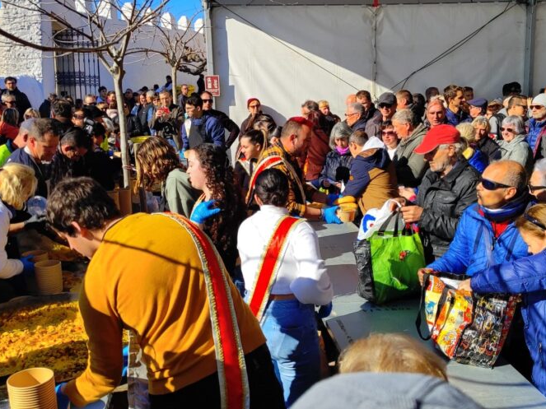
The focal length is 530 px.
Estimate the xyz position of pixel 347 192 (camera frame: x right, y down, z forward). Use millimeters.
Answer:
(654, -101, 4634)

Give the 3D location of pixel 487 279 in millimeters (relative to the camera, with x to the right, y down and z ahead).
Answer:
(1060, 371, 2624)

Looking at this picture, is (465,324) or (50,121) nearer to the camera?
(465,324)

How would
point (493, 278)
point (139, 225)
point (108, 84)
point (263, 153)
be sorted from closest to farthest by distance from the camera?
point (139, 225) < point (493, 278) < point (263, 153) < point (108, 84)

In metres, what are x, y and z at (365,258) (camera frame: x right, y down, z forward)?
(0.58, 0.34, 3.37)

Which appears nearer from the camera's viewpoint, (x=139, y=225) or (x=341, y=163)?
(x=139, y=225)

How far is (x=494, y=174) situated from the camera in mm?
3015

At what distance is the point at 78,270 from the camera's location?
4278 millimetres

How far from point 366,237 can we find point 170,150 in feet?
5.82

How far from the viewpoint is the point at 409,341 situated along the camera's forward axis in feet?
4.01

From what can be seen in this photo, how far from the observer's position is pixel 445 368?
1.22 metres

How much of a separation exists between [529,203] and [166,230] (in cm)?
216

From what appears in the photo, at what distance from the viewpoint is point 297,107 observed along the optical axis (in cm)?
984

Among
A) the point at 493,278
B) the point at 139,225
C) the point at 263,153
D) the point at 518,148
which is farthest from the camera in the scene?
the point at 518,148

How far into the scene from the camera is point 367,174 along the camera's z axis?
14.8 ft

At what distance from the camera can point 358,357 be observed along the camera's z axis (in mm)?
1174

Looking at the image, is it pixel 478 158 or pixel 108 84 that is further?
pixel 108 84

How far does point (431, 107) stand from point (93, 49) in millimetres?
4948

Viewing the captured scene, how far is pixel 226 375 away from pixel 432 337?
1353 millimetres

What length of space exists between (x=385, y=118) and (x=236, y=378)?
5581 mm

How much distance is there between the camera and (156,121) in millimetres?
10923

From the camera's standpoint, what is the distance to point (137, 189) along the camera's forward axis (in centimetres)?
530

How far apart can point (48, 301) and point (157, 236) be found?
2092 mm
